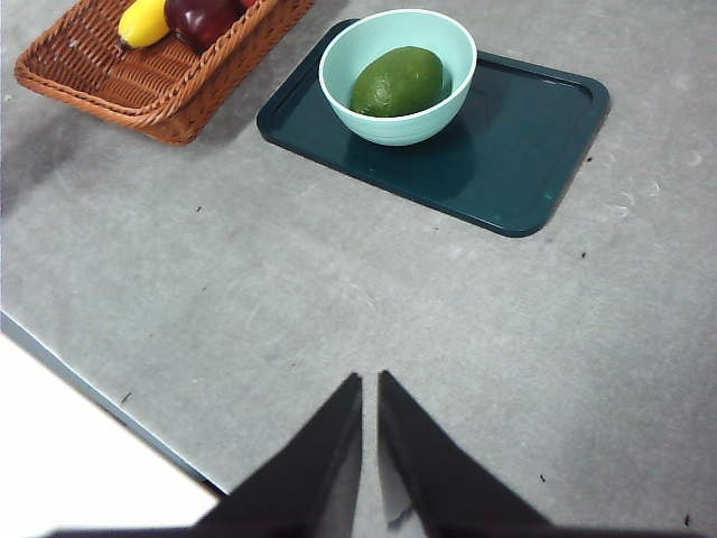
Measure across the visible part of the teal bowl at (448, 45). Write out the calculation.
Actual size ≈ 12.0 cm
Edge pixels: (338, 115), (466, 30)
Size in pixels = √((466 − 338)² + (115 − 30)²) = 154 px
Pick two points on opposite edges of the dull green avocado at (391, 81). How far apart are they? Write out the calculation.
Actual size ≈ 6.8 cm
Edge pixels: (355, 81), (443, 81)
Size in pixels = 443 − 355 = 88 px
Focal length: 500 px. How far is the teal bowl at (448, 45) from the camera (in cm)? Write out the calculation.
Distance = focal length × actual size / size in pixels = 500 × 12.0 / 154 = 39.0 cm
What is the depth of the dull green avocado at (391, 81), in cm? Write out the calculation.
Distance = focal length × actual size / size in pixels = 500 × 6.8 / 88 = 38.6 cm
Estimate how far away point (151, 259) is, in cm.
40.4
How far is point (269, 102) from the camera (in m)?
0.466
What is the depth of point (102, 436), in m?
0.340
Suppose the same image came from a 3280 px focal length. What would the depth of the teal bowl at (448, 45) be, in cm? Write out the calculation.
Distance = focal length × actual size / size in pixels = 3280 × 12.0 / 154 = 255.6 cm
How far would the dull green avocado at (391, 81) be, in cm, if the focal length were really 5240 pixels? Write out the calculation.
Distance = focal length × actual size / size in pixels = 5240 × 6.8 / 88 = 404.9 cm
